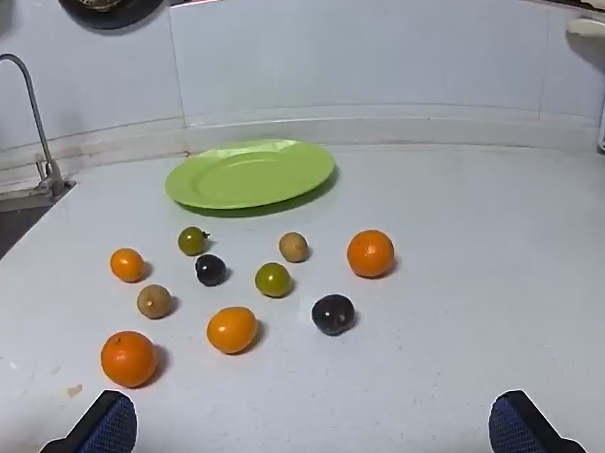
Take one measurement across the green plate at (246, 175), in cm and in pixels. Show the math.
True size ~ 22.1 cm
Edges: (165, 188), (334, 161)
Size in pixels = sqrt((334 - 165)**2 + (188 - 161)**2) = 171 px
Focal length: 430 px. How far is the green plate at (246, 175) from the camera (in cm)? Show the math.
Distance from the camera = focal length * true size / size in pixels = 430 * 22.1 / 171 = 55.6 cm
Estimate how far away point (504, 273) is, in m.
0.367
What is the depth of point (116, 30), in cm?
56.0
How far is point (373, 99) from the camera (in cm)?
62.9
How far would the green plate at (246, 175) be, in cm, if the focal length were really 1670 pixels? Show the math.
Distance from the camera = focal length * true size / size in pixels = 1670 * 22.1 / 171 = 215.8 cm
